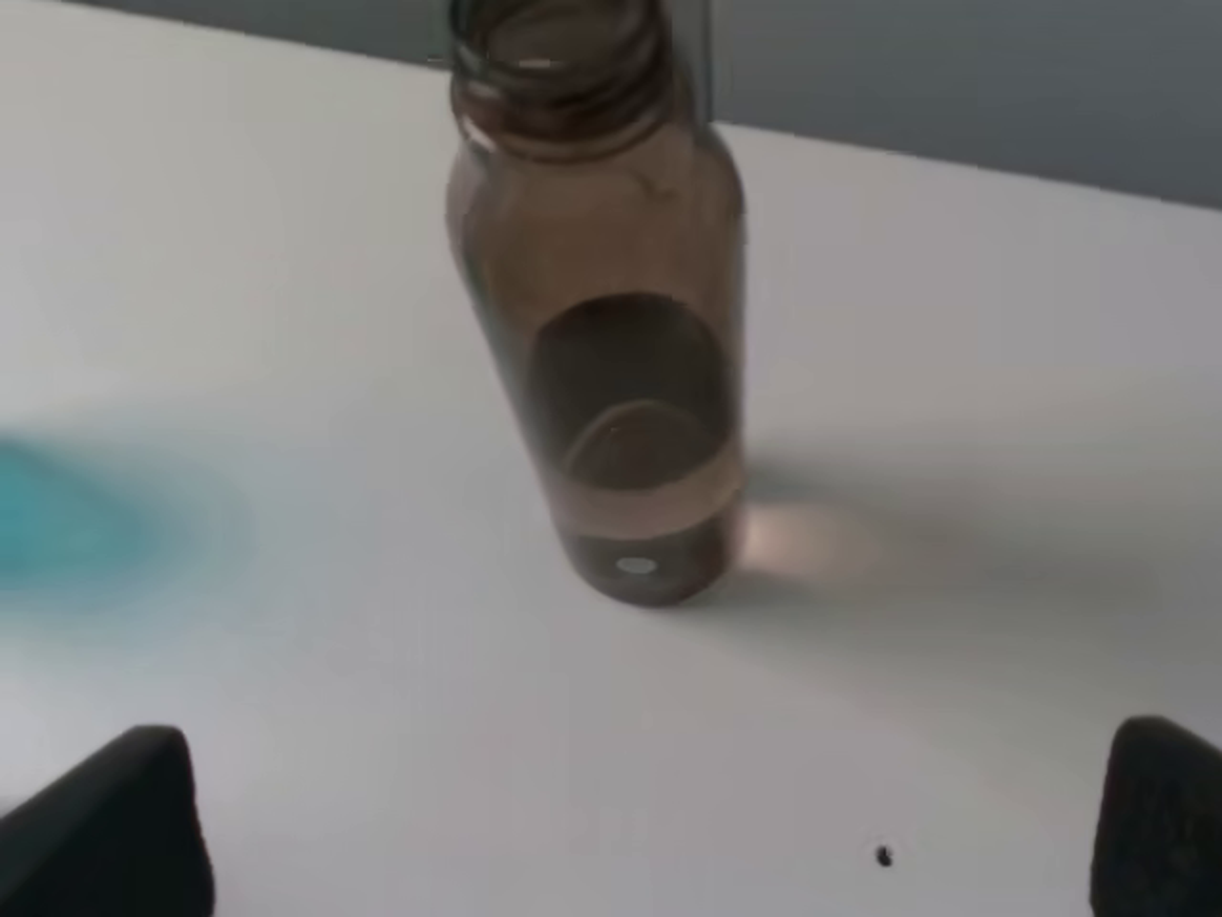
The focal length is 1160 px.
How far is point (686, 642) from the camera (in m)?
0.387
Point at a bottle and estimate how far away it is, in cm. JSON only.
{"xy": [600, 237], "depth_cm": 24.8}
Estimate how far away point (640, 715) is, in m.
0.375
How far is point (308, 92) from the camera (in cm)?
54.6
